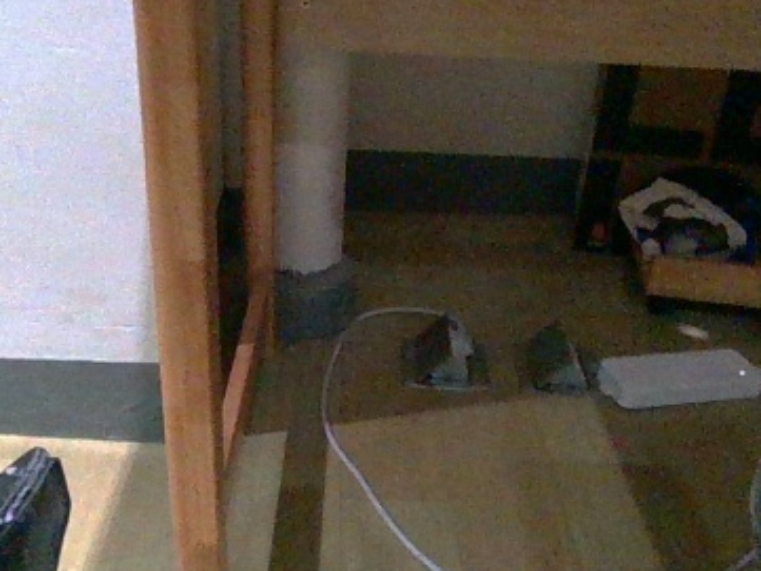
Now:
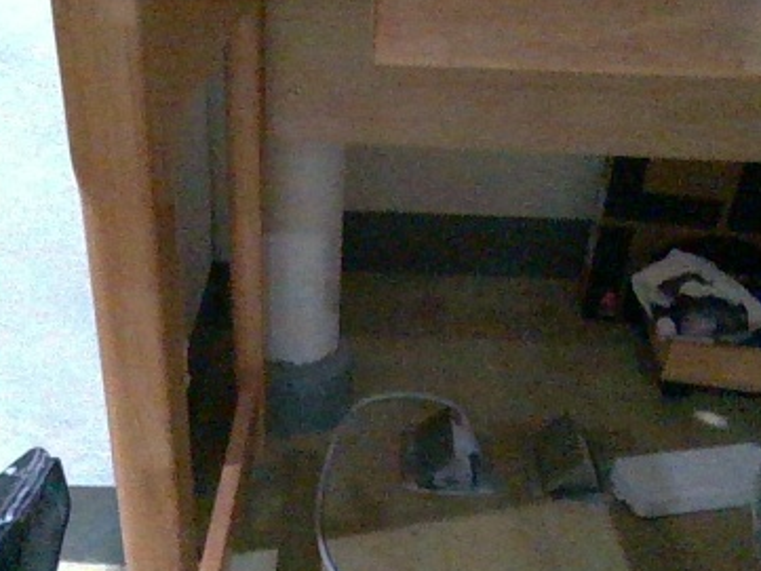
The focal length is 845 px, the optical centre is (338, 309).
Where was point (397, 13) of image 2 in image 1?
moved
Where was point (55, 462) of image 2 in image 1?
on the gripper
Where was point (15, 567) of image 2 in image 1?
on the gripper
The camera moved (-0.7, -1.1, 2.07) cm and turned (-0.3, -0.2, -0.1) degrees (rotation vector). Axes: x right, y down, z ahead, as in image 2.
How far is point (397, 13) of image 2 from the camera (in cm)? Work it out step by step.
In image 1: it moved, so can't triangulate
Estimated depth ≈ 34.8 cm
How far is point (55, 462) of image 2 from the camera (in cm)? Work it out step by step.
In image 1: it moves with the camera, so can't triangulate
Estimated depth ≈ 9.9 cm
